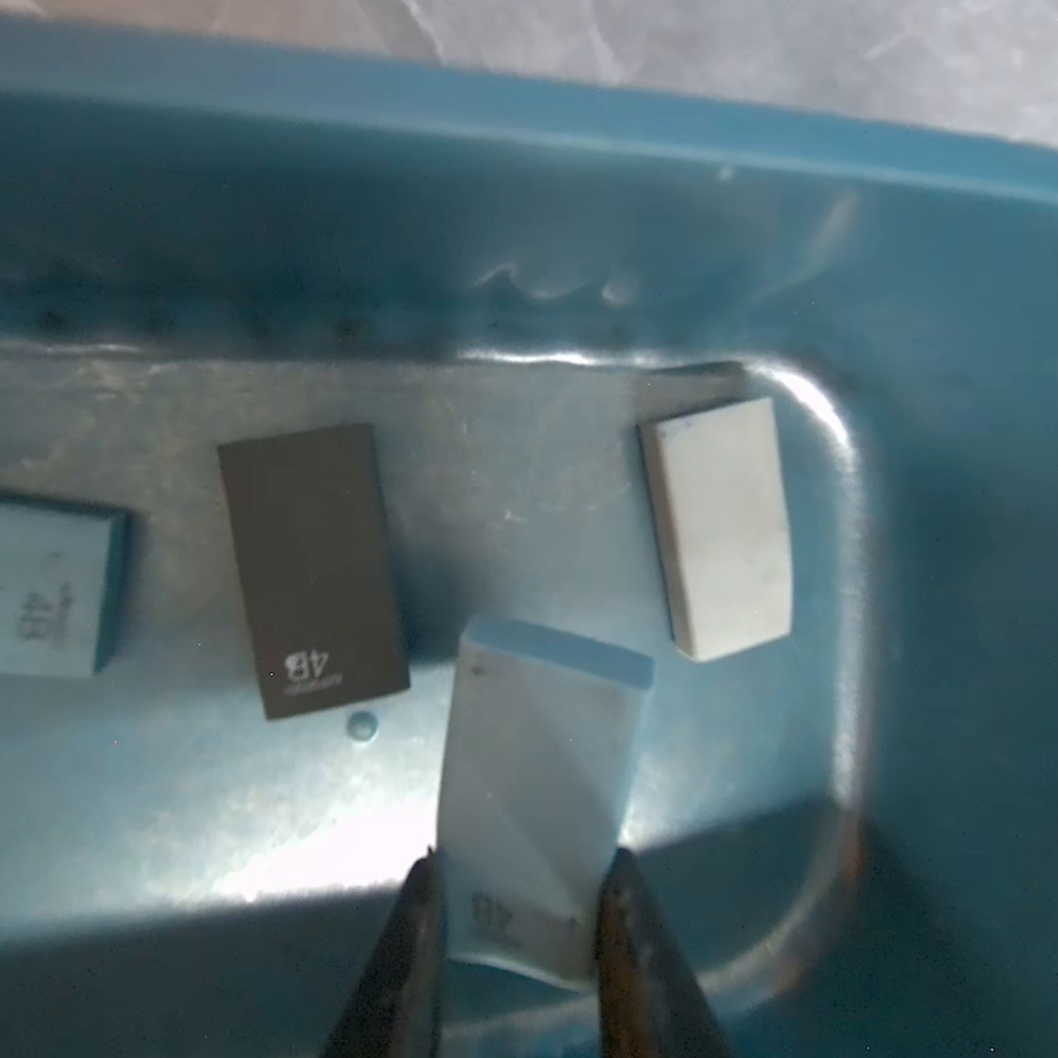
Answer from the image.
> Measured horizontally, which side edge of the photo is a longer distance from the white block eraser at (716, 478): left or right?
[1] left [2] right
1
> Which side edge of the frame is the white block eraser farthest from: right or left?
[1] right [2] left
2
